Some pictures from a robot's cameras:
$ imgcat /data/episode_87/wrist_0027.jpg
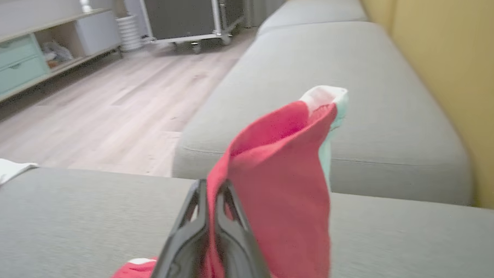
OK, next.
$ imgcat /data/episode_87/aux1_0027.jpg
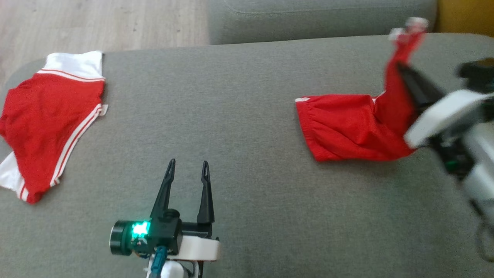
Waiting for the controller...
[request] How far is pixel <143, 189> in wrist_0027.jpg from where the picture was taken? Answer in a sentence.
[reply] The distance between the lens and pixel <143, 189> in wrist_0027.jpg is 0.395 metres.
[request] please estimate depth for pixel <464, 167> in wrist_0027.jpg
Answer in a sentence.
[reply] The camera sees pixel <464, 167> in wrist_0027.jpg at a depth of 0.473 metres.
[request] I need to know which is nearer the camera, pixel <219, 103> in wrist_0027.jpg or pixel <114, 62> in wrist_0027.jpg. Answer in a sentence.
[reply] Out of pixel <219, 103> in wrist_0027.jpg and pixel <114, 62> in wrist_0027.jpg, closest to the camera is pixel <219, 103> in wrist_0027.jpg.
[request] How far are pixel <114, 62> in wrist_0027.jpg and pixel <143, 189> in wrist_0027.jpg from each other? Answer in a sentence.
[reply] The 3D distance between pixel <114, 62> in wrist_0027.jpg and pixel <143, 189> in wrist_0027.jpg comes to 2.859 metres.
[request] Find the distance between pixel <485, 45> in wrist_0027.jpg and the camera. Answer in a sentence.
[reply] Pixel <485, 45> in wrist_0027.jpg is at a depth of 0.545 metres.
